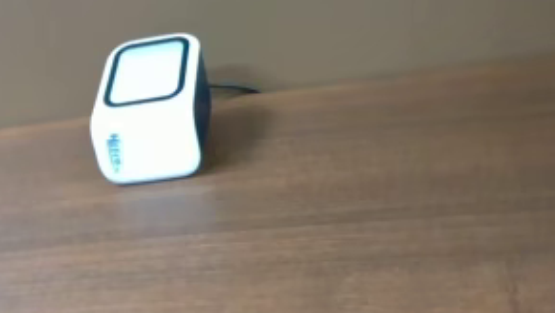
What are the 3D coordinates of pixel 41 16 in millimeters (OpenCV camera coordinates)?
(-240, -142, 615)

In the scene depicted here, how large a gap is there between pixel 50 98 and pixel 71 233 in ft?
0.79

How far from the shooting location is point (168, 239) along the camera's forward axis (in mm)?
445

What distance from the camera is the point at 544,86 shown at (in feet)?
1.74

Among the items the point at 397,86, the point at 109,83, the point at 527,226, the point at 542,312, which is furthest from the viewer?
the point at 397,86

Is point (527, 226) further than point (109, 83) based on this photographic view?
No

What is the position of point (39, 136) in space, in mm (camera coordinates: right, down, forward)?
(-249, -22, 643)

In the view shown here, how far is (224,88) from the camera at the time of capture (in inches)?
25.03

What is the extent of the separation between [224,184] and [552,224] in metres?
0.24

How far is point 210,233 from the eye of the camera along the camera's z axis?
1.450ft

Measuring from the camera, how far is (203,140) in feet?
1.71

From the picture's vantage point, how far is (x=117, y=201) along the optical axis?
50.3cm

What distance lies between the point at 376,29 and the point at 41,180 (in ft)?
1.12

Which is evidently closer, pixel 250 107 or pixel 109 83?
pixel 109 83

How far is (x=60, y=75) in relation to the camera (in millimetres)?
648

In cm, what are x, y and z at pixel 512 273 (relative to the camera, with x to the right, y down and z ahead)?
(13.1, 6.5, 35.3)

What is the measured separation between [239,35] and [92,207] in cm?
22.0

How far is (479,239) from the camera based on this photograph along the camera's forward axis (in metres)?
0.38

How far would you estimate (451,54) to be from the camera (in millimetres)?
592

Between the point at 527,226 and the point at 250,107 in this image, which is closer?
the point at 527,226

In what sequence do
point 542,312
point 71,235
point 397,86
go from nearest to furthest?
point 542,312
point 71,235
point 397,86

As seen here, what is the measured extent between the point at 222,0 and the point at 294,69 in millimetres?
99

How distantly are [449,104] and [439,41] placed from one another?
82 mm
